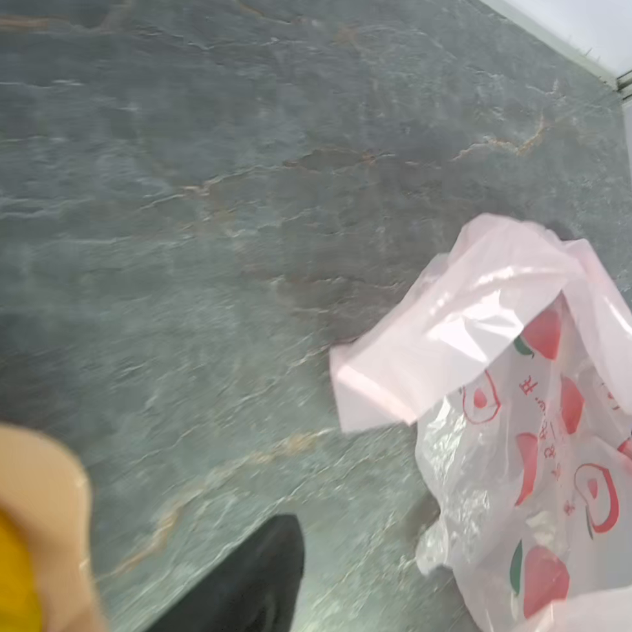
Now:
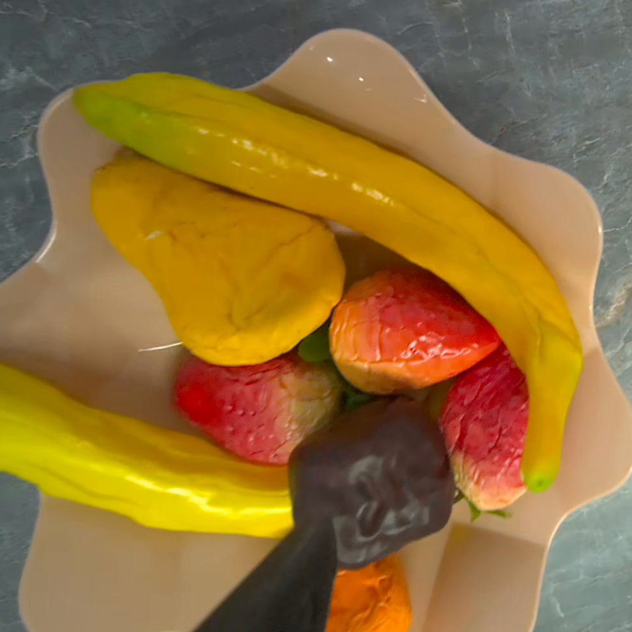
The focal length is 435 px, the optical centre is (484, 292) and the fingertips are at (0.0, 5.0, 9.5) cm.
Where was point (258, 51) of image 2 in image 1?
out of view
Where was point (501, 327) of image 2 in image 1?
out of view
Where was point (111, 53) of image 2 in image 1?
out of view
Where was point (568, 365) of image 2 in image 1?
out of view
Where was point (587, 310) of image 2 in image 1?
[75, 568]
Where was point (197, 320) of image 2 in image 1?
out of view
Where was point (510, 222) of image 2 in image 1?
out of view
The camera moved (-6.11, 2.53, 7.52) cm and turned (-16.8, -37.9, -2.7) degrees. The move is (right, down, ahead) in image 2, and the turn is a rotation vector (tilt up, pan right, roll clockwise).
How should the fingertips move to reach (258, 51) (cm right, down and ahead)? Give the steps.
Same point in image 1: out of view, so can't triangulate
Estimated depth ≈ 20.7 cm
Right of the camera ≈ -10.8 cm
Down from the camera ≈ -10.8 cm
Offset = (right, down, depth) − fingertips = (-10.8, -10.8, 20.7) − (0.0, 5.0, 9.5) = (-10.8, -15.8, 11.2) cm
Between the fingers? no
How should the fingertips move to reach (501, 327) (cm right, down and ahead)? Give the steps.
Same point in image 1: out of view, so can't triangulate
Estimated depth ≈ 17.0 cm
Right of the camera = (x − centre x) × depth ÷ focal length = (501 − 484) × 17.0 ÷ 435 = 0.7 cm
Down from the camera = (y − centre y) × depth ÷ focal length = (327 − 292) × 17.0 ÷ 435 = 1.4 cm
Offset = (right, down, depth) − fingertips = (0.7, 1.4, 17.0) − (0.0, 5.0, 9.5) = (0.7, -3.6, 7.5) cm
Between the fingers? no
